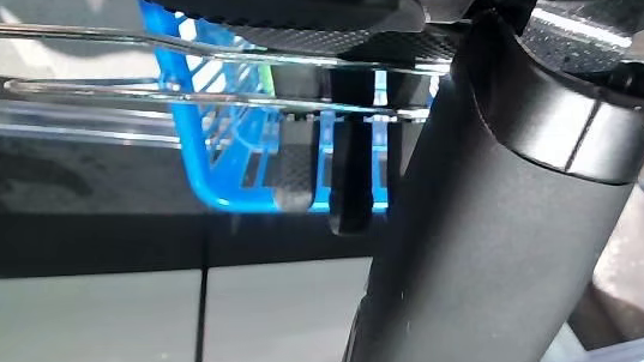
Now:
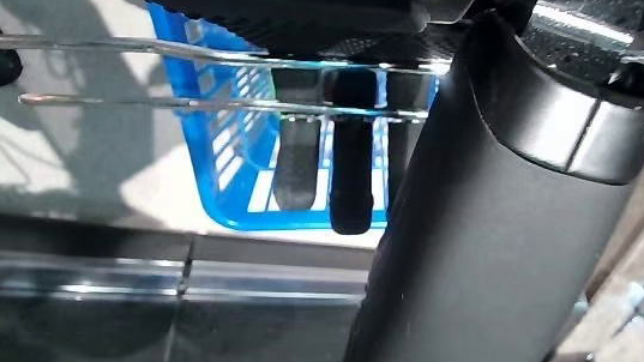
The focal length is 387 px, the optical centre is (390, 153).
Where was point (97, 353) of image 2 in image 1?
[145, 196]
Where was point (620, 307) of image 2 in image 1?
hidden
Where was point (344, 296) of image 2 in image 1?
hidden
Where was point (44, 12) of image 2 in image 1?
out of view
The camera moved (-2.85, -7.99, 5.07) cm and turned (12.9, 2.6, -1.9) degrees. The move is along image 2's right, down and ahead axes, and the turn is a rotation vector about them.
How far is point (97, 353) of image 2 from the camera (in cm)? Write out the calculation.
Match in image 1: (145, 196)
Lens distortion: small
Corrected for the turn = (145, 196) rotated by (-12.9, -2.6, 1.9) degrees = (103, 282)
Disparity in y = 282 − 353 = -71 px
Pixels from centre = 282 − 153 = 129 px
Depth = (focal length × move down − pixels from centre × move ahead) ÷ disparity = (387 × (-7.99) − 129 × 5.07) ÷ (-71) = (-3092.13 − 654.03) ÷ (-71) = -3746.16 ÷ (-71) = 52.8 cm
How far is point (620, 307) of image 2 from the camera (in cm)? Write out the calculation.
Match in image 1: hidden, so can't triangulate
Depth by eye ≈ 92.6 cm
